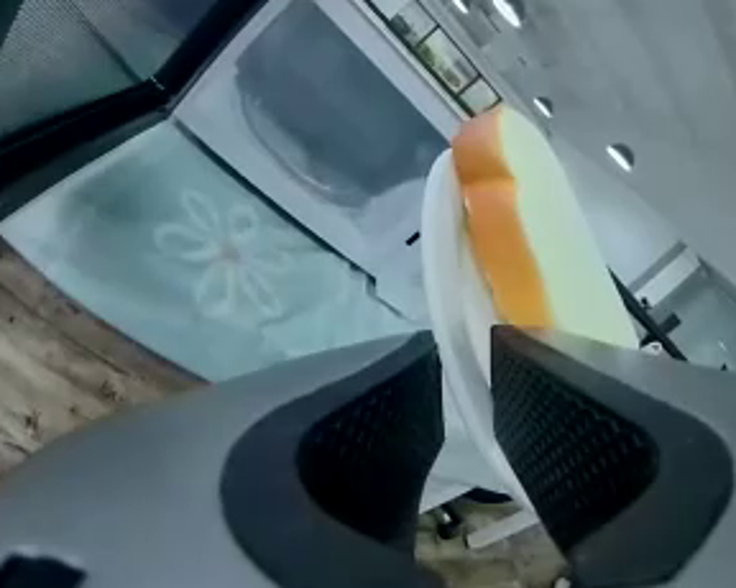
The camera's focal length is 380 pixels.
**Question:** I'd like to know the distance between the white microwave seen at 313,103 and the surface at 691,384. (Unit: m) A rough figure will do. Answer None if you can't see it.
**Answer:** 0.46 m

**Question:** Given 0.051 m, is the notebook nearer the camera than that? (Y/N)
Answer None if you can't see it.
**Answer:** None

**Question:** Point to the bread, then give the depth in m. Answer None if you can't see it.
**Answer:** 527,231, 0.12 m

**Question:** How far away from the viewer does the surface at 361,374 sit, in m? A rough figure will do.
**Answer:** 0.10 m

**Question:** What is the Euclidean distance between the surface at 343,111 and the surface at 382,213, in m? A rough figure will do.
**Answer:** 0.15 m

